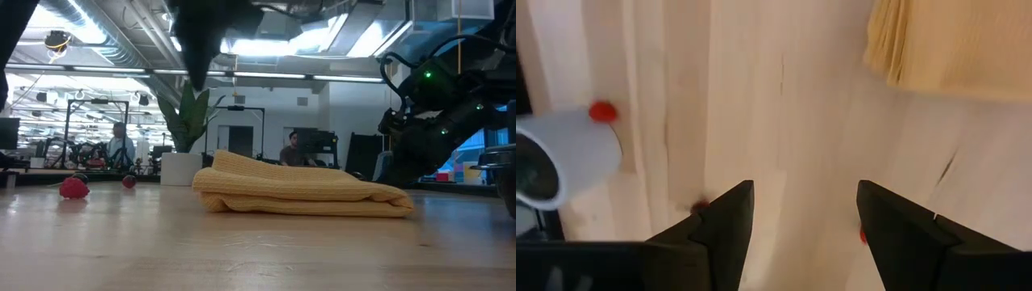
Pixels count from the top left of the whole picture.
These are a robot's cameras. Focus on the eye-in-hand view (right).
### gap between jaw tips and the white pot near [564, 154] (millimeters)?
247

